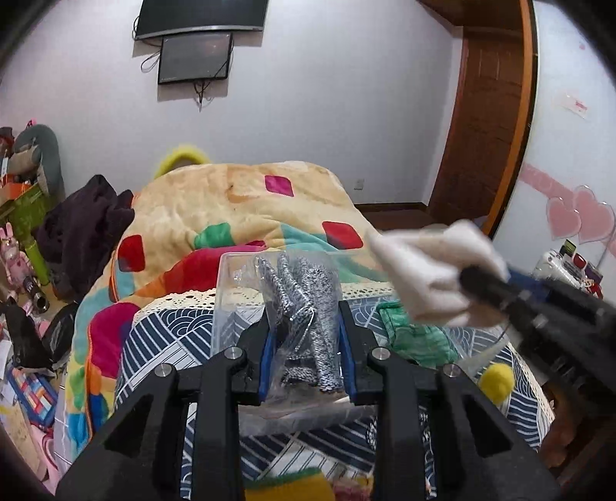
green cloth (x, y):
(416,343)
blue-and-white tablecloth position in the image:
(162,347)
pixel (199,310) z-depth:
24.4 centimeters
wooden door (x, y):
(489,116)
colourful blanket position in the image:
(239,208)
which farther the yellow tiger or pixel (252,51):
not found
